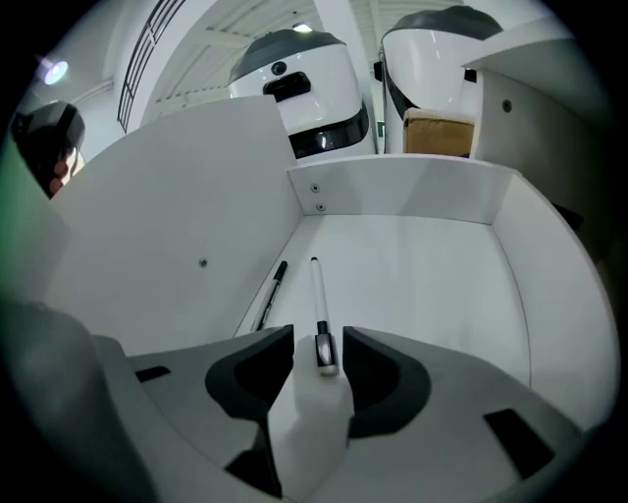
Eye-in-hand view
### How far do you reckon the black pen near (273,291) is from the open drawer near (413,192)? Tell me briefly.
Between the black pen near (273,291) and the open drawer near (413,192), the distance is 208 mm.

### How much distance separates the camera from pixel (411,221)? Tell me briefly.
The z-distance from the camera to pixel (411,221) is 174 mm.

### Can you tell how far the white marker near (316,295) is from the camera? Tell me briefly.
Looking through the camera, the white marker near (316,295) is about 146 mm away.

### Is it the case that the black pen near (273,291) is closer to the camera than pixel (327,305)?
Nope

### Work out how far the open drawer near (413,192) is from the camera's viewpoint. Tell me briefly.
Seen from the camera, the open drawer near (413,192) lies at a depth of 156 mm.

### For this image, determine the depth of pixel (350,297). Tell me briefly.
Looking through the camera, pixel (350,297) is about 137 mm away.

### Pixel (367,182) vs pixel (444,302): how much deeper into the scene is the first? Tell me briefly.
Taking pixel (444,302) as the reference, pixel (367,182) is farther away by 61 mm.

### So how far away from us is pixel (327,380) in this picture? Tell me briefly.
Pixel (327,380) is at a depth of 97 mm.

